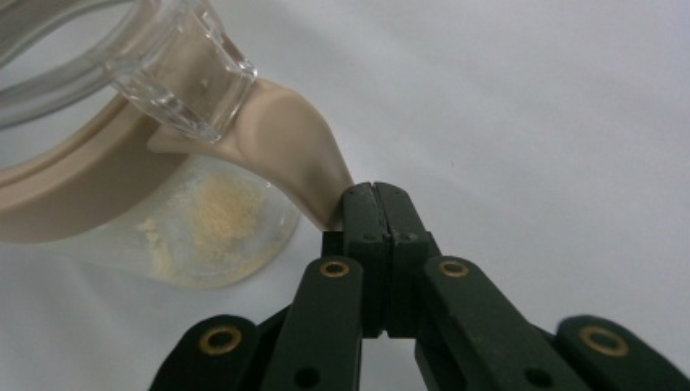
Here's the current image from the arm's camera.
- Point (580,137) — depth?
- 144mm
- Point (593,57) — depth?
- 157mm
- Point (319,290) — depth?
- 62mm
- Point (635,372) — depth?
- 47mm
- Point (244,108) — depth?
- 65mm
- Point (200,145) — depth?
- 66mm
